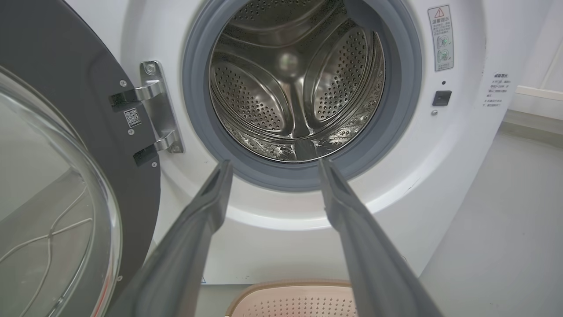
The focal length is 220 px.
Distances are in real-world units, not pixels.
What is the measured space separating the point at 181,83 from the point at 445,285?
750 millimetres

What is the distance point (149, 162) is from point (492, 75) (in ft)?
1.573

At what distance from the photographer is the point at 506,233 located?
655 mm

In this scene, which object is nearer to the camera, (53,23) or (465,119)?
(53,23)

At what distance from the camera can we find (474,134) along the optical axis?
12.82 inches

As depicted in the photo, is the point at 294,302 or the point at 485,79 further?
the point at 294,302

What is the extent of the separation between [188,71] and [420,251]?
57.9 centimetres

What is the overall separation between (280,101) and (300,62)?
13.2cm

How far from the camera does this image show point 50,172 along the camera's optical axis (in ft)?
0.640

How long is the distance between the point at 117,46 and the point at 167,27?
0.066 meters

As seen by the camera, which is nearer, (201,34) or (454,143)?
(201,34)

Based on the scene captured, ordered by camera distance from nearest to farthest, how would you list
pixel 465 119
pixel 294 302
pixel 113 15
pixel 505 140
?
pixel 113 15 < pixel 465 119 < pixel 294 302 < pixel 505 140

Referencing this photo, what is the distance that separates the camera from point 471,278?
0.549 meters

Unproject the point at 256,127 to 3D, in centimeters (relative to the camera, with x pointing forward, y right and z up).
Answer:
(76.3, -8.2, 9.0)

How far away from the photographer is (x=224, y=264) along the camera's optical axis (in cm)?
49.7

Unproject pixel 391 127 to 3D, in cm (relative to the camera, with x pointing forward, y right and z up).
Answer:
(34.3, 17.6, 4.0)

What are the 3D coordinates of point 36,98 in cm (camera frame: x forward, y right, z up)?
(17.5, -20.6, 4.6)

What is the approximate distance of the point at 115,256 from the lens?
0.187 m

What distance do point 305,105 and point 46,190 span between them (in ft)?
2.075

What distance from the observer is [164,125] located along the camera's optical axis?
33.6cm

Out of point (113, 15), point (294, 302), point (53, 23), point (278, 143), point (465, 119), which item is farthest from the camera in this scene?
point (278, 143)

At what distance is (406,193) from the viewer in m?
0.384

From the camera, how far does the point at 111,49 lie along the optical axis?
267 mm
